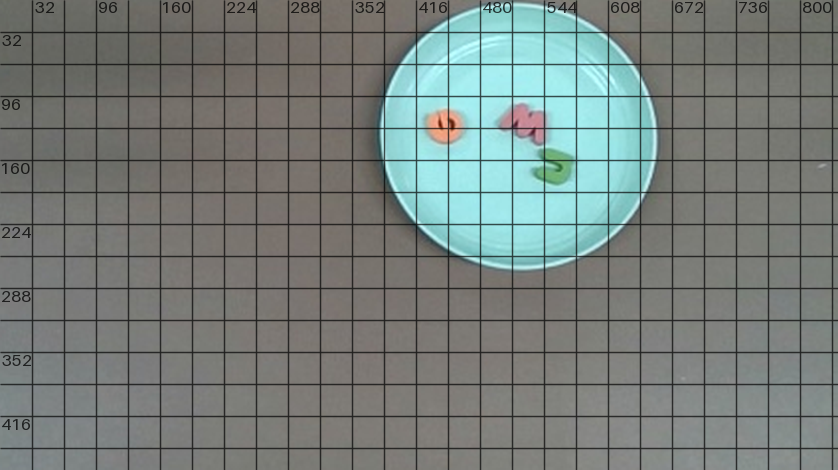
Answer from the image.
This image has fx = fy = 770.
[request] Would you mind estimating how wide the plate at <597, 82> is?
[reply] 200 millimeters
